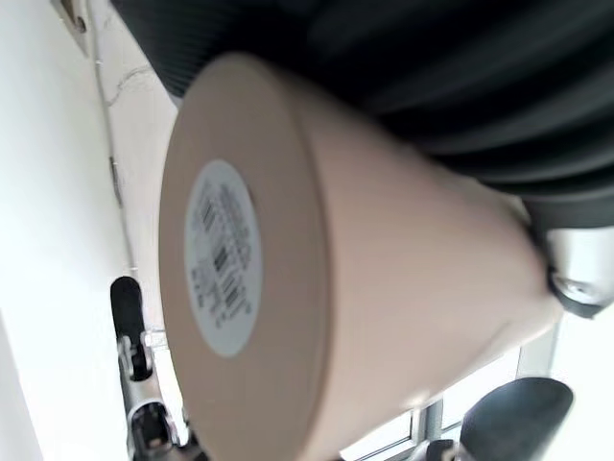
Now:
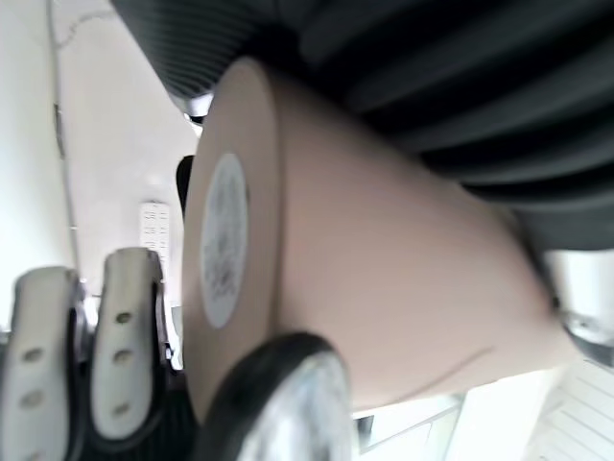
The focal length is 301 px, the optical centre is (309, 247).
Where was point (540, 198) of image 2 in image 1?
on the gripper
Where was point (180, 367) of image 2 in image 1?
on the gripper
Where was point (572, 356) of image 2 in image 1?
on the gripper
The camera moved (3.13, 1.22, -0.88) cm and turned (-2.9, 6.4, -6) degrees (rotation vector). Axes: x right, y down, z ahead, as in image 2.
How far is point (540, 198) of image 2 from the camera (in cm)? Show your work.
Same point in image 1: it moves with the camera, so can't triangulate
Depth ≈ 6.0 cm
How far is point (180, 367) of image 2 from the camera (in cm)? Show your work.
Same point in image 1: it moves with the camera, so can't triangulate
Depth ≈ 9.4 cm
